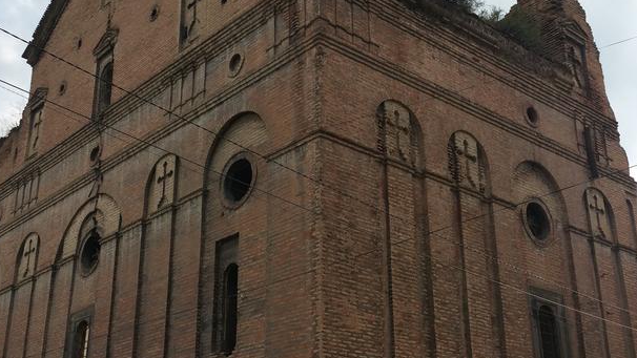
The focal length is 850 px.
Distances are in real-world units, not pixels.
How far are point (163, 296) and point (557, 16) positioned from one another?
35.6 ft

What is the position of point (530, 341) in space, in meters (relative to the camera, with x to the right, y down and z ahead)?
(3.51, 2.70, 14.00)

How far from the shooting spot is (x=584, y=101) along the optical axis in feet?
59.7

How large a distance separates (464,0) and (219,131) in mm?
5681

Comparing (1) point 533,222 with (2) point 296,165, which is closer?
(2) point 296,165

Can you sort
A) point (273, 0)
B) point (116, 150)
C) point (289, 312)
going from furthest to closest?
1. point (116, 150)
2. point (273, 0)
3. point (289, 312)

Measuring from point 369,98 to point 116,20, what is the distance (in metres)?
8.26

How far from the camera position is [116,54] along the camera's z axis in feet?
61.1

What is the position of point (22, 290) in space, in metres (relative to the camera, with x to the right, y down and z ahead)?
(-6.59, 2.48, 18.94)

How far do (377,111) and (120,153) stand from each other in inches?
236

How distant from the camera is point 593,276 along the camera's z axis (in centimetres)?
1624

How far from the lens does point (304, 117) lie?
12644 millimetres

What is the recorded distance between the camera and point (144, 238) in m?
15.3

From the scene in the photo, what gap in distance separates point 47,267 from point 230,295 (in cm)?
658

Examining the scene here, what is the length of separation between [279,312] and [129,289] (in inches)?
171

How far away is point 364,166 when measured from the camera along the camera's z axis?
12.7 m

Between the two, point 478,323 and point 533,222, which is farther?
point 533,222

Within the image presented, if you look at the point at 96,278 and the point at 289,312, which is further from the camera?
the point at 96,278

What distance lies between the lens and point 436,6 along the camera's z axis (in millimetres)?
15123

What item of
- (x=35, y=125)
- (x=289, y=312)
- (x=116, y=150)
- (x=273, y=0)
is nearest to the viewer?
(x=289, y=312)

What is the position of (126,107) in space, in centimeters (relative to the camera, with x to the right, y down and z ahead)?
(-390, -145, 1725)

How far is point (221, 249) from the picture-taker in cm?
1360

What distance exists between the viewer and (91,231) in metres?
17.2
